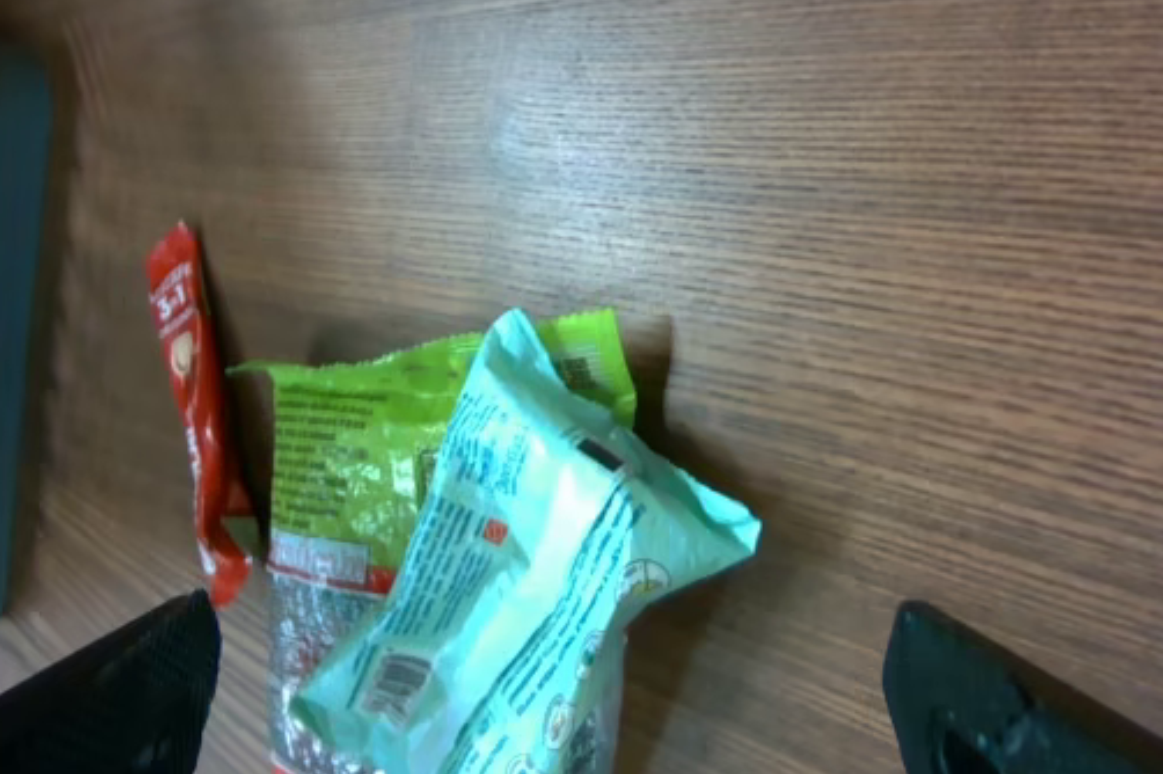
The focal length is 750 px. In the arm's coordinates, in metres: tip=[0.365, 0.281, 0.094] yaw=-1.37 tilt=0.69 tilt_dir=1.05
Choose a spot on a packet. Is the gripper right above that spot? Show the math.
Packet: pixel (174, 265)
Spot straight below the gripper: (744, 524)
Gap right in the image ≈ -0.245 m
Gap up in the image ≈ 0.074 m
Image right, in the arm's axes = (cos(yaw), sin(yaw)) = (cos(-1.37), sin(-1.37)) = (0.199, -0.980)
Image up, in the arm's axes = (-sin(yaw), cos(yaw)) = (0.980, 0.199)
Move = gap right · image right + gap up · image up = -0.245 · (0.199, -0.980) + 0.074 · (0.980, 0.199) = (0.024, 0.255) m
Target = tip + move = (0.365, 0.281) + (0.024, 0.255) = (0.389, 0.536) m
Length of the move = √(0.024² + 0.255²) = 0.256 m
Lined up (within 0.02 m)? 0.256 ≥ 0.02, so no
